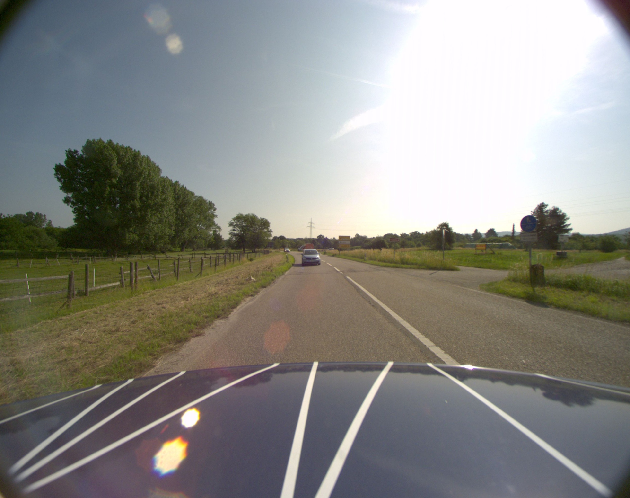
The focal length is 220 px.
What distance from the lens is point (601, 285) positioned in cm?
618

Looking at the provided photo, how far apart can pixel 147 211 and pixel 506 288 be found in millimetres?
78871

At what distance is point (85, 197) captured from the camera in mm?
55718

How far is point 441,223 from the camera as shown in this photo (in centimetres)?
6355

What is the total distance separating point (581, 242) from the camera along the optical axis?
191 ft

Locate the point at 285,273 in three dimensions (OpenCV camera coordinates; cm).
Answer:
(-207, 151, 1503)

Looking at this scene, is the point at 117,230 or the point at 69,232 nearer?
the point at 117,230

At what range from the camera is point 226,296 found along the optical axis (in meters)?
7.78

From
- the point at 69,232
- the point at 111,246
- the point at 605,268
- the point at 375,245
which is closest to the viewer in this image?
the point at 605,268

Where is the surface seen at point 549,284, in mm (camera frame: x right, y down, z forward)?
(7439, 1044, 7057)

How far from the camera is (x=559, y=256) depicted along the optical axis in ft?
60.1

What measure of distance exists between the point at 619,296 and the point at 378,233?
51048 millimetres

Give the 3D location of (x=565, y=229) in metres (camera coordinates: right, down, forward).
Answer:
(88.25, -7.87, 78.36)

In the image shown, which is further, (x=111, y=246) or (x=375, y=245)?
(x=111, y=246)

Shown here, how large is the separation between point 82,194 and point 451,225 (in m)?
96.5

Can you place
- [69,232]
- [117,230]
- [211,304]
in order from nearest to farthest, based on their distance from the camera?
[211,304]
[117,230]
[69,232]

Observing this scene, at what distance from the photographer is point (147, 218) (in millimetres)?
61604

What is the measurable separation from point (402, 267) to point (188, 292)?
1329cm

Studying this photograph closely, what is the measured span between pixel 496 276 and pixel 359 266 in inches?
365

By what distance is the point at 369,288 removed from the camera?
8.91 metres

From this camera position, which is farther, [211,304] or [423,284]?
[423,284]

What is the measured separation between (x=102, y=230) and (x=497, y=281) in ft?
272

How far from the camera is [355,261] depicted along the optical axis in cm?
2437
